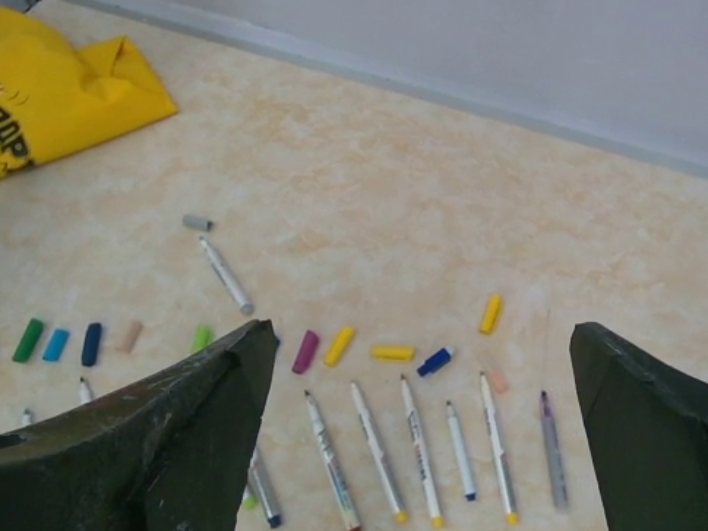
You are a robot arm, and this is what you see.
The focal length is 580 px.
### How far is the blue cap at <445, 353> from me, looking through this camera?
approx. 21.3 inches

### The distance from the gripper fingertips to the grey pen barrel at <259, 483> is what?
approx. 16.0 inches

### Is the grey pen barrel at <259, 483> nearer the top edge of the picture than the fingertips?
no

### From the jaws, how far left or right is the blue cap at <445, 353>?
right 0.4 inches

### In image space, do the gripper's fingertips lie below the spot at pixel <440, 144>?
yes

